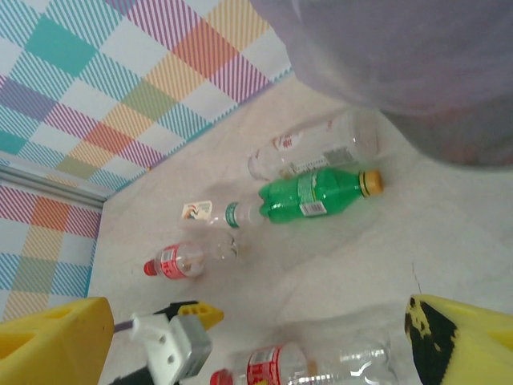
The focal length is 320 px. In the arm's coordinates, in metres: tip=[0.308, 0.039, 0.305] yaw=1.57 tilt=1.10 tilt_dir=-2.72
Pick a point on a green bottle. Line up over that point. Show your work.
Green bottle: pixel (321, 192)
Going straight down, the gripper lands at: (454, 344)
Gap right in the image ≈ -0.088 m
Gap up in the image ≈ 0.167 m
Image right, in the arm's axes = (cos(yaw), sin(yaw)) = (cos(1.57), sin(1.57)) = (0.001, 1.000)
Image up, in the arm's axes = (-sin(yaw), cos(yaw)) = (-1.000, 0.001)
Move = gap right × image right + gap up × image up = -0.088 × (0.001, 1.000) + 0.167 × (-1.000, 0.001) = (-0.167, -0.088) m
Target = tip + move = (0.308, 0.039) + (-0.167, -0.088) = (0.141, -0.049) m
Distance to move = √((-0.167)² + (-0.088)²) = 0.189 m
Lined up before moving (within 0.02 m)? 0.189 ≥ 0.02, so no
